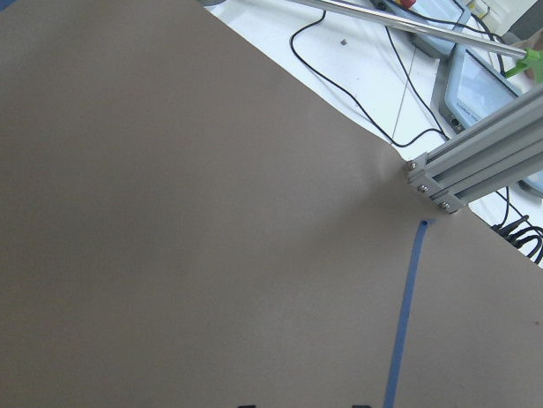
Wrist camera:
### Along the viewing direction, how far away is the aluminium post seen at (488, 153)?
36.9 cm

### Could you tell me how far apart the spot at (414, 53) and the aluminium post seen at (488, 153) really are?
47.1 cm

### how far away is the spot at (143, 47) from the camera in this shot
33.9 cm

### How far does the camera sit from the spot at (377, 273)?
36.6 cm

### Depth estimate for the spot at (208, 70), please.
36.3 cm

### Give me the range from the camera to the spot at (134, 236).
27.4 cm

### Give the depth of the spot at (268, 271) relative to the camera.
31.3 cm

